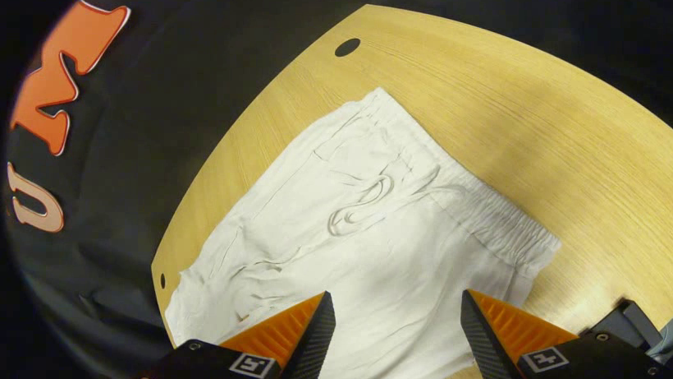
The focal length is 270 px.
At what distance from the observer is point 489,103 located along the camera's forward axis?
221 mm

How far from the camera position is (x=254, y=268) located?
329 millimetres

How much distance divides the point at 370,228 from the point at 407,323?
10.8 cm

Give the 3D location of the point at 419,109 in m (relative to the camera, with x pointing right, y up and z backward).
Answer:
(0.091, 0.103, -0.272)

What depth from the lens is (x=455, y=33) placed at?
0.900 feet

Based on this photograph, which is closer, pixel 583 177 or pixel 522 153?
pixel 583 177

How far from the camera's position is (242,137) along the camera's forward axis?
51.1 centimetres

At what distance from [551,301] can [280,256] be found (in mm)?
295

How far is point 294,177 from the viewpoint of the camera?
0.353 m

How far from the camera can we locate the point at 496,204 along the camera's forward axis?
18.1cm

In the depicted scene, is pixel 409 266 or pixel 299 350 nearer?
pixel 299 350

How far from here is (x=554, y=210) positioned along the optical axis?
157 millimetres

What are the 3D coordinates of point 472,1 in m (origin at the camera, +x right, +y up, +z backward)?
(0.252, 0.450, -0.352)

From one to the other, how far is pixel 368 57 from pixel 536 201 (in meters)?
0.332

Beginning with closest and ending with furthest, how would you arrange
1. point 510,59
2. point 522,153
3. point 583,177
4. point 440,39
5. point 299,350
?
point 299,350
point 583,177
point 522,153
point 510,59
point 440,39

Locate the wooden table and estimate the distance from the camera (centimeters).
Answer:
(567,129), 16.2 centimeters

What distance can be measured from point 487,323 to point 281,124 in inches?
16.91

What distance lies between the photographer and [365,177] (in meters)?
0.275
